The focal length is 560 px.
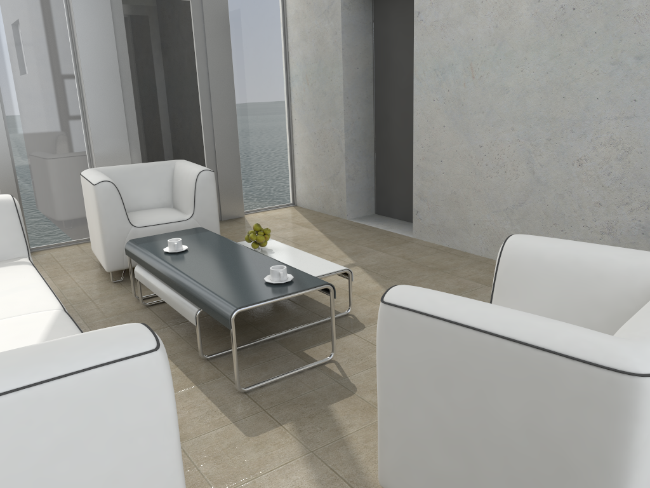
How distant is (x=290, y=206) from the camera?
19.8 ft

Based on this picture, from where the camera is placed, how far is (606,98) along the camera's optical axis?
3145mm

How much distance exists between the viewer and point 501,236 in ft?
12.9

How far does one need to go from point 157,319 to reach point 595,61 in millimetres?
2857

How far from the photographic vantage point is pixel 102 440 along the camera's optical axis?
1240mm

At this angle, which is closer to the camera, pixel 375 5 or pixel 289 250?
pixel 289 250

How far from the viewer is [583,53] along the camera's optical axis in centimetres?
321

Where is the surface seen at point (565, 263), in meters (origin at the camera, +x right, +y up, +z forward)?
(0.78, -0.06, 1.81)

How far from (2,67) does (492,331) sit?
4.44m

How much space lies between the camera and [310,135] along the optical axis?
5618 millimetres

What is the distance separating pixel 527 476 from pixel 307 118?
4702 millimetres

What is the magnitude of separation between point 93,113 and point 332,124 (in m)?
2.08

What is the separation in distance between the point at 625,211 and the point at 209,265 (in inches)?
91.4

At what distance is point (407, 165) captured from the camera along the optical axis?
5.05 meters

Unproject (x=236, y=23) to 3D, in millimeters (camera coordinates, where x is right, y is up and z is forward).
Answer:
(-837, 2079, 5320)

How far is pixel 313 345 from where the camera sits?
110 inches

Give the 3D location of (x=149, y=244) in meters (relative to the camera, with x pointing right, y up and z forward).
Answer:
(-1.02, 0.00, 3.27)

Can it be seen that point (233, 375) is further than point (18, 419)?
Yes

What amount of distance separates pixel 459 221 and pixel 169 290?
2.28 meters

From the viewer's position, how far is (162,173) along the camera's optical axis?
171 inches

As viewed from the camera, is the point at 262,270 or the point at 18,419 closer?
the point at 18,419

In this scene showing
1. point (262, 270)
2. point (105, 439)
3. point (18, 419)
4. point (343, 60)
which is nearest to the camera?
point (18, 419)

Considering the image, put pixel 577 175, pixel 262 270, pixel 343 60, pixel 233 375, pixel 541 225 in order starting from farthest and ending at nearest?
pixel 343 60, pixel 541 225, pixel 577 175, pixel 262 270, pixel 233 375
